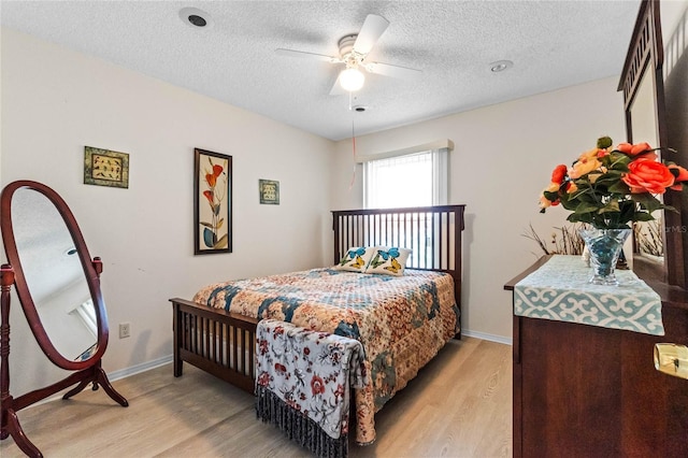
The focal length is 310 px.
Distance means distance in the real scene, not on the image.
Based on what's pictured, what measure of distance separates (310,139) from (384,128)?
3.23 feet

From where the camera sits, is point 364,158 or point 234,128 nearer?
point 234,128

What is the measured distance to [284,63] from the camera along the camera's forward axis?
239cm

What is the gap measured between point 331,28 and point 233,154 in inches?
67.8

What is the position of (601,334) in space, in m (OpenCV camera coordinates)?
(0.68, 0.28, 0.81)

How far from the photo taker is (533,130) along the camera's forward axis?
295 centimetres

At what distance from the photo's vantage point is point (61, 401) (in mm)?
2064

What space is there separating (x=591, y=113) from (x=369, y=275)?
2.43 m

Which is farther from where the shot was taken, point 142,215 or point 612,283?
point 142,215

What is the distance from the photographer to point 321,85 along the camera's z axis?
2.74m

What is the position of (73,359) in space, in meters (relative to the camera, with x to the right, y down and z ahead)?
(-1.61, 0.78, 1.84)

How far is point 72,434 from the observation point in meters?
1.72

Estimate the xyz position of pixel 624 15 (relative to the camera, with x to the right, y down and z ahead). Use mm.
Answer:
(1678, -1279, 1853)

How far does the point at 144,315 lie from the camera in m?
2.57

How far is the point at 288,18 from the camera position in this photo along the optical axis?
187 centimetres

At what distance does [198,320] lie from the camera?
225 cm

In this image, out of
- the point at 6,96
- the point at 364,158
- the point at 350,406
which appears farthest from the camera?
the point at 364,158

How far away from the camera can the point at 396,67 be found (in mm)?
2135

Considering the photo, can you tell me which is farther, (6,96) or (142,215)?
(142,215)

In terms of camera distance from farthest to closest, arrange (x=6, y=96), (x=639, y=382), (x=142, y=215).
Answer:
(x=142, y=215), (x=6, y=96), (x=639, y=382)

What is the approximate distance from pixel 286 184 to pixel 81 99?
199cm

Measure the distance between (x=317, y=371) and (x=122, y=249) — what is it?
195cm

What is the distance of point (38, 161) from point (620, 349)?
3.12 meters
